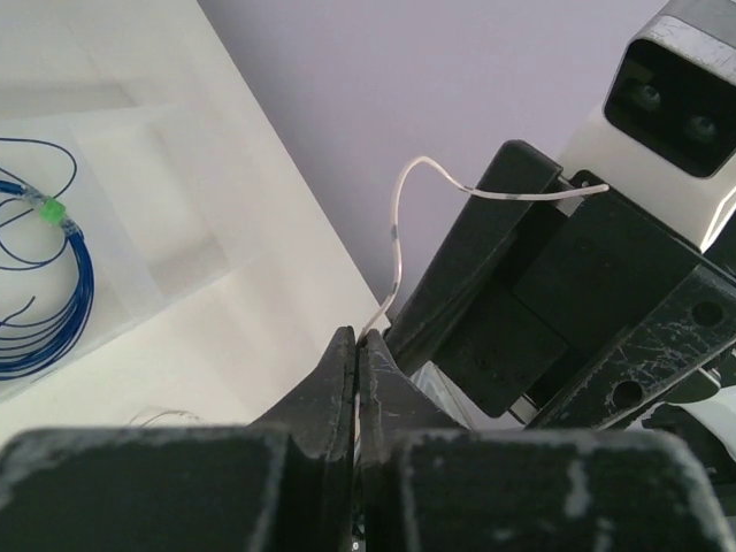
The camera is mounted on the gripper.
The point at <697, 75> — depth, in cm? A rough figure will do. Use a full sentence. The point at <697, 75> has a depth from the camera of 13 centimeters.
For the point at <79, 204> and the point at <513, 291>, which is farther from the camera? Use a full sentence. Checking the point at <79, 204> against the point at <513, 291>, the farther from the camera turns out to be the point at <79, 204>.
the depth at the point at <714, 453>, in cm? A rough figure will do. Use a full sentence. The camera's distance to the point at <714, 453> comes out to 39 centimeters.
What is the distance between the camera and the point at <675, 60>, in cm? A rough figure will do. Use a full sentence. Looking through the camera, the point at <675, 60> is about 14 centimeters away.
